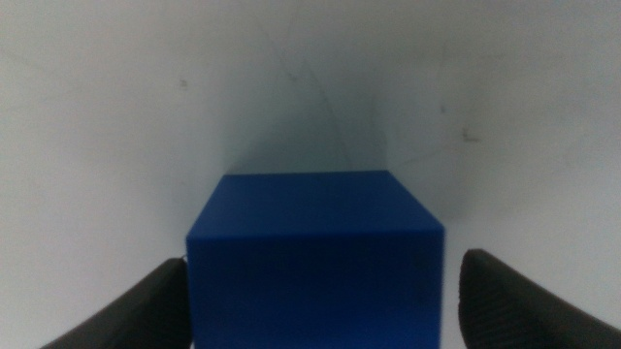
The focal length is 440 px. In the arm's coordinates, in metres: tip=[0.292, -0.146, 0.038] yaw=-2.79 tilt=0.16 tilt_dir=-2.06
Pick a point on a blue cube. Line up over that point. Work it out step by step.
Blue cube: pixel (315, 245)
Going straight down, the gripper lands at: (324, 289)
Error right in the picture ≈ -0.004 m
Error up in the picture ≈ 0.021 m
Picture right, in the arm's axes = (cos(yaw), sin(yaw)) = (cos(-2.79), sin(-2.79)) = (-0.939, -0.344)
Picture up, in the arm's axes = (-sin(yaw), cos(yaw)) = (0.344, -0.939)
Move = error right × picture right + error up × picture up = -0.004 × (-0.939, -0.344) + 0.021 × (0.344, -0.939) = (0.011, -0.018) m
New position = tip + move = (0.292, -0.146) + (0.011, -0.018) = (0.303, -0.164) m
Distance to move = √(0.011² + (-0.018)²) = 0.021 m
Lined up before the move (within 0.02 m)? 0.021 ≥ 0.02, so no
